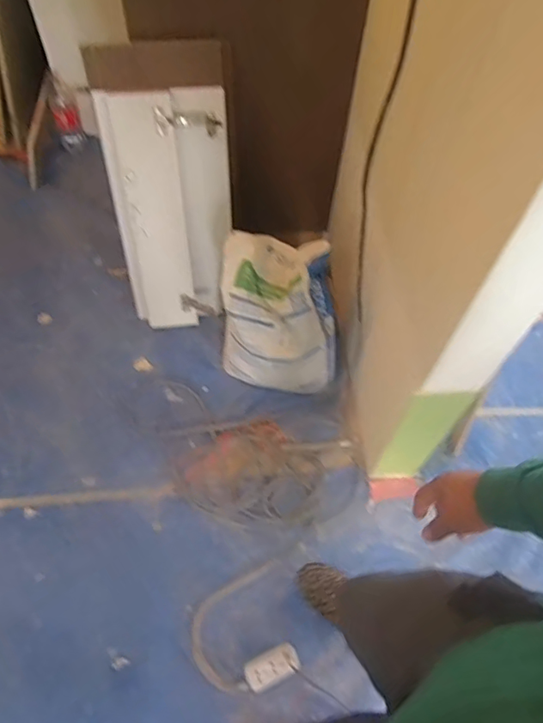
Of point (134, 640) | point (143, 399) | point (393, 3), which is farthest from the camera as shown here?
point (143, 399)

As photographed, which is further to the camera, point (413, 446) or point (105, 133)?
point (413, 446)

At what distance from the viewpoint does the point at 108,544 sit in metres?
1.298

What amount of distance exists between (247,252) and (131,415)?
577mm

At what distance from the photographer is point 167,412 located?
149.3cm

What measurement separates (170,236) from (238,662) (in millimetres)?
1105

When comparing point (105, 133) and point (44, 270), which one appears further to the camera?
point (44, 270)

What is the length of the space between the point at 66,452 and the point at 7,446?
160mm

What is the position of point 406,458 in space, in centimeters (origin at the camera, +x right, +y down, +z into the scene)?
(37.8, 27.0, 145.1)

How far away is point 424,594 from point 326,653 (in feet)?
2.297

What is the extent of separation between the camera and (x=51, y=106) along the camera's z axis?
75.85 inches

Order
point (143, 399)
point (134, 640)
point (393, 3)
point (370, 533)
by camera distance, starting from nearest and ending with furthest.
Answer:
point (393, 3), point (134, 640), point (370, 533), point (143, 399)

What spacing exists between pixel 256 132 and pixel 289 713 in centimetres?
147.2

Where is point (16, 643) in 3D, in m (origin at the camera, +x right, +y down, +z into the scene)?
(-0.583, 0.646, 1.188)

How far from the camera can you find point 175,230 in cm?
147.1

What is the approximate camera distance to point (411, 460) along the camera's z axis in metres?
1.454

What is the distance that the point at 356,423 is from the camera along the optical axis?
1476mm

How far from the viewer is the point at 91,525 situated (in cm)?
131.6

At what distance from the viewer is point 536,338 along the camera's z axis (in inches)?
66.64

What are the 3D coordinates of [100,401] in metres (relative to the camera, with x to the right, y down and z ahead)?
(-0.493, 0.116, 1.501)

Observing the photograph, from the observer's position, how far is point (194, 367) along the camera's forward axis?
1579 mm

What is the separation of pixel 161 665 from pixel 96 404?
70.0 cm

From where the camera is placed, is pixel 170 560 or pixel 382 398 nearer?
pixel 170 560
